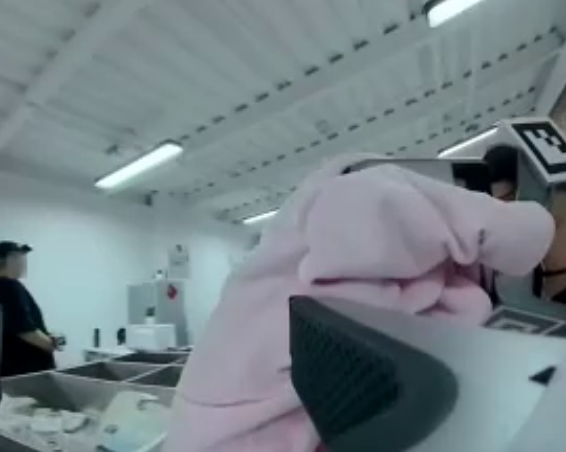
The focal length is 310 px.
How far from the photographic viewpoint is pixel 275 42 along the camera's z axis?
222.5cm

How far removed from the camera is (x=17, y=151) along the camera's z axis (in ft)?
8.321

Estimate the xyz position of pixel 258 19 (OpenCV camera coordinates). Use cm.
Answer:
(-7.6, -141.2, 194.0)

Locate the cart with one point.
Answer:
(99, 423)

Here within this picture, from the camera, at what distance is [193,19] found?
1759 millimetres

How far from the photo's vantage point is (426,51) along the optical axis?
288.1 cm

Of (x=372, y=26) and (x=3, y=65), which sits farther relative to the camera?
(x=372, y=26)

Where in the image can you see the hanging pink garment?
(328, 289)

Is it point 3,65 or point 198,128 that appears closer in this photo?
point 3,65

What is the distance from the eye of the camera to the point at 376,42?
2.499 metres

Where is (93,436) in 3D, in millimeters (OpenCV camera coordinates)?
(-323, 441, 517)

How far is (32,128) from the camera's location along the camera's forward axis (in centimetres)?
225.4

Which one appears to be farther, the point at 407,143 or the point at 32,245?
the point at 407,143

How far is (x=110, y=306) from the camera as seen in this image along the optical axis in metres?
3.669

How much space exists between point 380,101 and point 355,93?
0.489 meters

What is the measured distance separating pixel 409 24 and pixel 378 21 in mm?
295

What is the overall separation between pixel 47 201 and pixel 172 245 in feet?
6.962

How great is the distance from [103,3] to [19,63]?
2.919 ft

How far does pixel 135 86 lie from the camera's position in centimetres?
222.6
